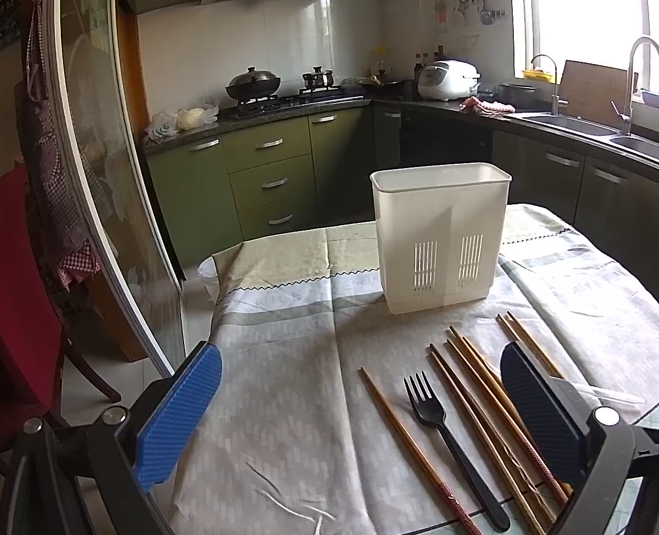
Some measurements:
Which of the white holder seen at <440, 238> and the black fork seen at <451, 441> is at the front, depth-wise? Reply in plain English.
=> Pretty sure it's the black fork.
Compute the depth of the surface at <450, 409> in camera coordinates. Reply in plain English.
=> It's about 274mm away.
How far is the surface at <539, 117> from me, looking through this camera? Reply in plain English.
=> About 1102mm from the camera.
